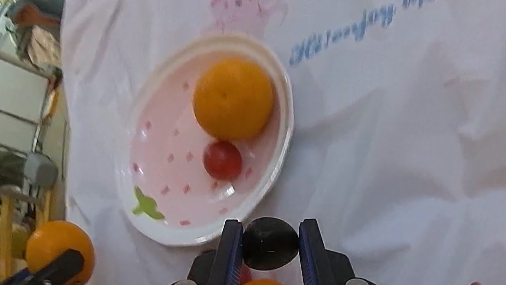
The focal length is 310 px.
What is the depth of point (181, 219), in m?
0.256
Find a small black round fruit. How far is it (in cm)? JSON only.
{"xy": [270, 243], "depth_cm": 11.9}
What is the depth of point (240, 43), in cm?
26.9
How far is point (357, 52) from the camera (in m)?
0.218
